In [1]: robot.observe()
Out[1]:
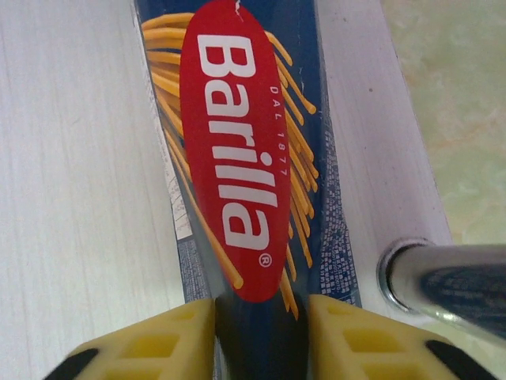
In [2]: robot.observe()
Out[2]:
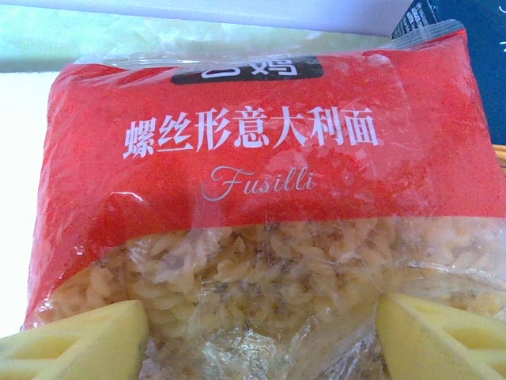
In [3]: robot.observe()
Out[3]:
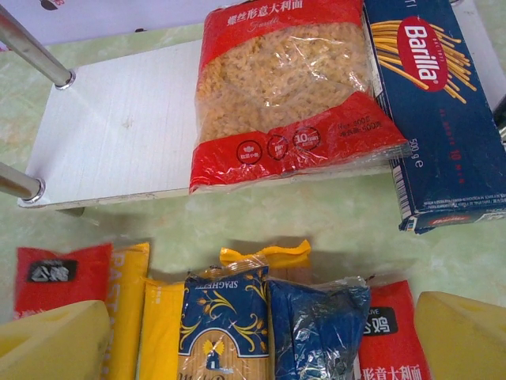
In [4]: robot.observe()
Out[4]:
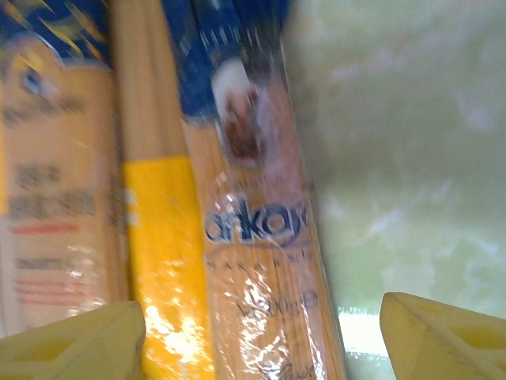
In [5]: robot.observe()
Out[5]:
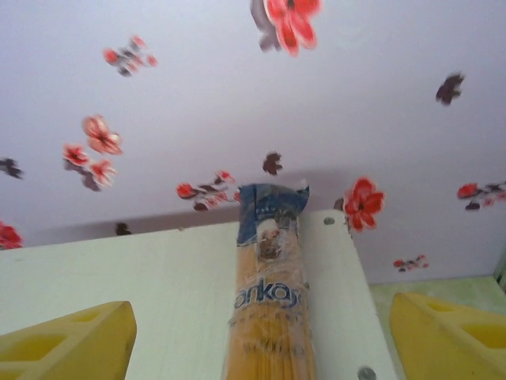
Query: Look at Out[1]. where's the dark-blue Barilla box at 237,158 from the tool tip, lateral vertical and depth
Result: Left: 0 in, up: 2 in, forward: 0 in.
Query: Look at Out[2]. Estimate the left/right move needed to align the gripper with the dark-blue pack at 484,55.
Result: Right: 4 in.
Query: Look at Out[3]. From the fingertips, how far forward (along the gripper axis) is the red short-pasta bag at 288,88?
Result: Approx. 8 in.
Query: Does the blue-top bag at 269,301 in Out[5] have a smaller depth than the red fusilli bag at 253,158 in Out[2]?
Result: No.
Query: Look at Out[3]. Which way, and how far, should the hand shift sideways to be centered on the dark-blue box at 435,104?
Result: Right: 5 in.
